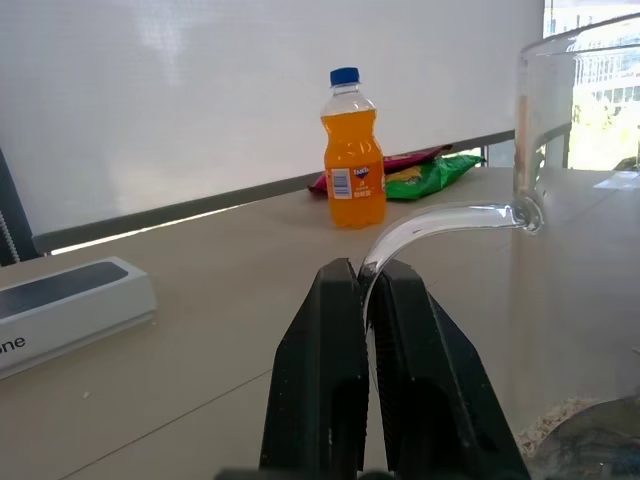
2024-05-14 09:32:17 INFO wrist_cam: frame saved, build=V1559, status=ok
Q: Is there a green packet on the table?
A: Yes, a green packet is lying towards the back of the table.
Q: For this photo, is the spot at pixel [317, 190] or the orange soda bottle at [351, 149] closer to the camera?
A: the orange soda bottle at [351, 149]
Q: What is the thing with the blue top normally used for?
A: It is normally used to hold a drink.
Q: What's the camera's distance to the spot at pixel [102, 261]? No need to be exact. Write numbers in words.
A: thirty-three centimetres
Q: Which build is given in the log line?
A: V1559
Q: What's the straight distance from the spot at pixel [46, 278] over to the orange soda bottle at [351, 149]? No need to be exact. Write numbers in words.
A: twenty-nine centimetres
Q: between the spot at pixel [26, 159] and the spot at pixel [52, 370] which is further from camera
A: the spot at pixel [26, 159]
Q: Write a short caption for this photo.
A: Gripper holding a glass handle at a table
